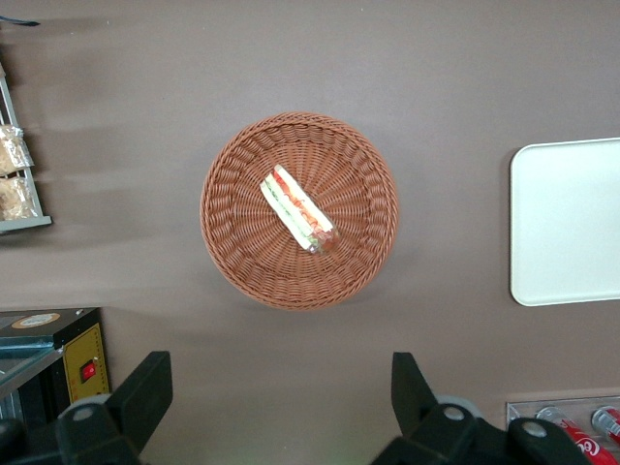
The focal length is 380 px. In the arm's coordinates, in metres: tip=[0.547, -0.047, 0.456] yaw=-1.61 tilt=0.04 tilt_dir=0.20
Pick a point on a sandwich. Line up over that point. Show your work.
Sandwich: pixel (298, 208)
Going straight down, the gripper lands at: (304, 246)
Gap right in the image ≈ -0.008 m
Gap up in the image ≈ 0.049 m
Image right, in the arm's axes = (cos(yaw), sin(yaw)) = (cos(-1.61), sin(-1.61)) = (-0.039, -0.999)
Image up, in the arm's axes = (-sin(yaw), cos(yaw)) = (0.999, -0.039)
Move = gap right × image right + gap up × image up = -0.008 × (-0.039, -0.999) + 0.049 × (0.999, -0.039) = (0.049, 0.006) m
Target = tip + move = (0.547, -0.047) + (0.049, 0.006) = (0.596, -0.041) m
Length of the move = √(0.049² + 0.006²) = 0.049 m
Lined up already (within 0.02 m)? 0.049 ≥ 0.02, so no
